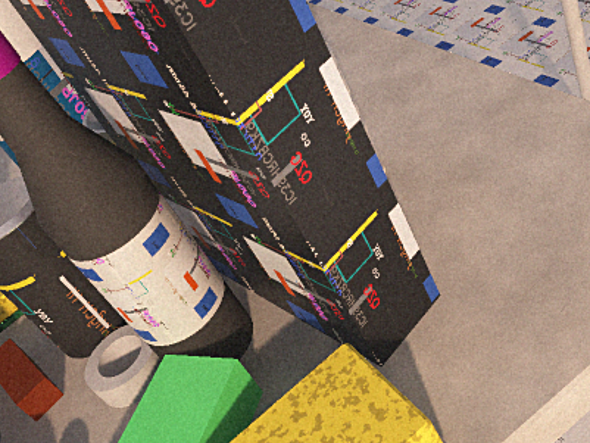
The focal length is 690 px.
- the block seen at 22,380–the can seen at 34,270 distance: 0.09 m.
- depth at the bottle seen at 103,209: 0.34 m.
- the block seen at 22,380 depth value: 0.47 m.
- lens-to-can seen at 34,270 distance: 0.43 m.
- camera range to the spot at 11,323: 0.56 m.
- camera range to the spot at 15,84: 0.32 m.
